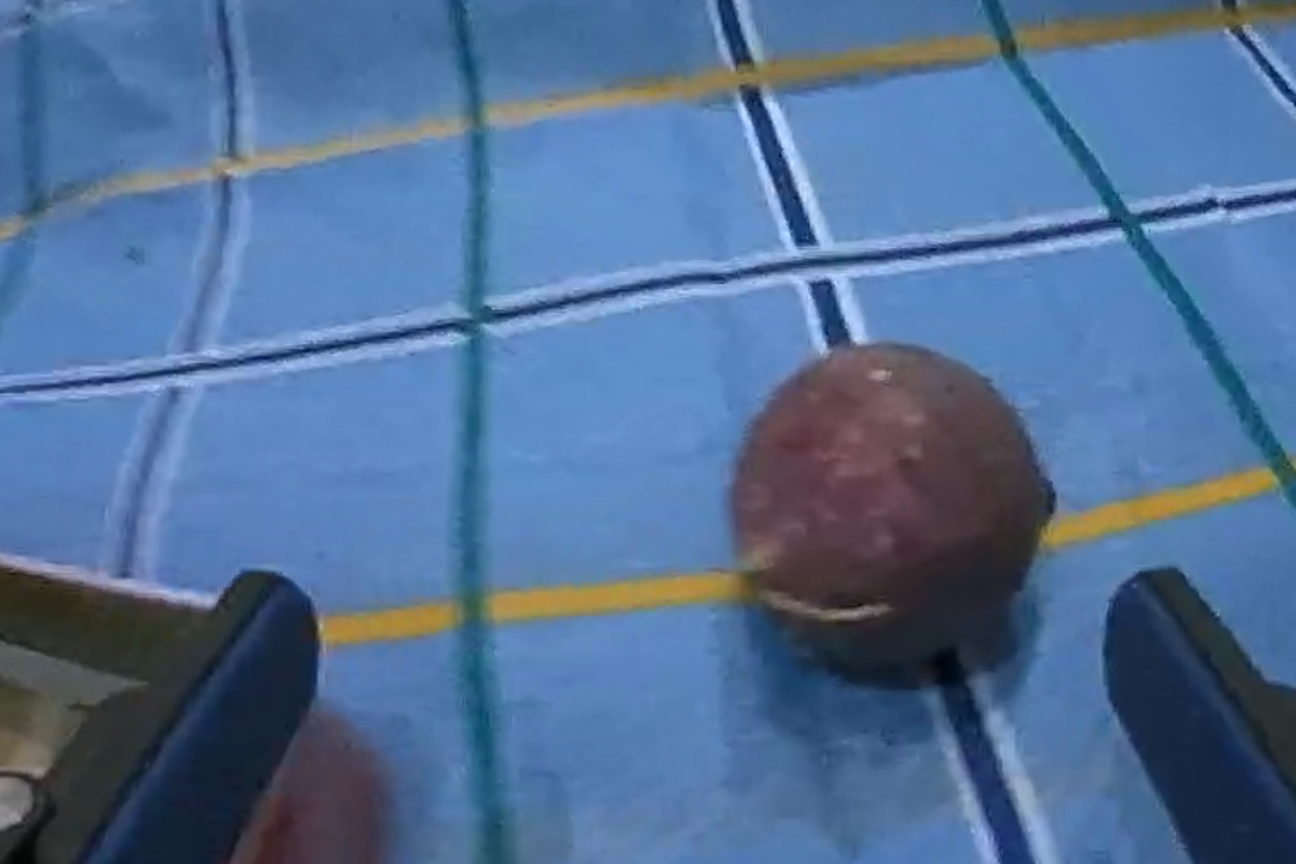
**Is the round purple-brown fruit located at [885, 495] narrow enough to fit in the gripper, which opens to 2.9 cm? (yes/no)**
no

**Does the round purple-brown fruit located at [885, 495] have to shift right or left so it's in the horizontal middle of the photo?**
left

